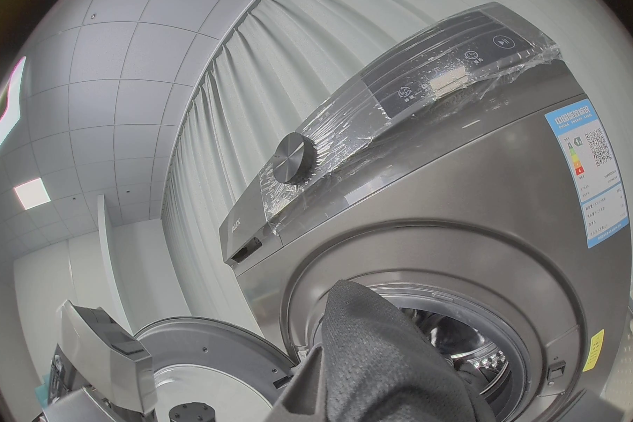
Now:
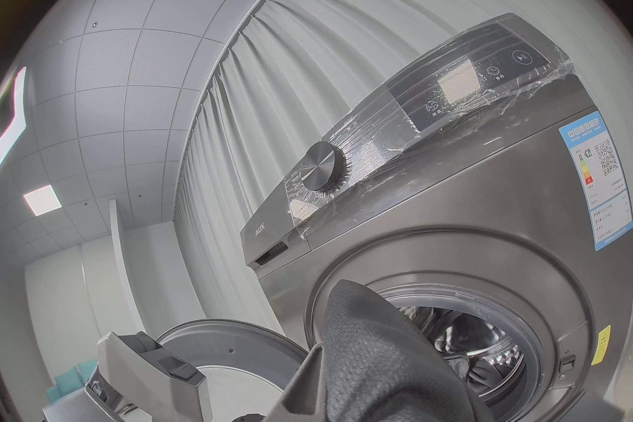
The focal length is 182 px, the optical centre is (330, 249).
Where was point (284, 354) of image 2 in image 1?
[258, 354]
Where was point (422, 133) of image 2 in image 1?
[393, 119]
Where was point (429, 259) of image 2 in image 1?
[403, 256]
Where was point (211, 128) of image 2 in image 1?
[201, 124]
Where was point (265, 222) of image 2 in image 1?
[241, 217]
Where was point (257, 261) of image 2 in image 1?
[234, 258]
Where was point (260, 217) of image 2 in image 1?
[237, 212]
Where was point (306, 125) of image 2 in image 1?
[294, 122]
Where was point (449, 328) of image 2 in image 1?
[434, 330]
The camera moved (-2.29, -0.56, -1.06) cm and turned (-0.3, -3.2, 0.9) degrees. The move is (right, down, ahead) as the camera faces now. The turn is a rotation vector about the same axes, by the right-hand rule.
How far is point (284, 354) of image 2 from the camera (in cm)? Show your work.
Same point in image 1: (258, 354)
Lens distortion: too large to triangulate
Depth by eye ~ 29.4 cm
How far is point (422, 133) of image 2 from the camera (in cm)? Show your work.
Same point in image 1: (393, 119)
Lens distortion: too large to triangulate
Depth by eye ~ 12.9 cm
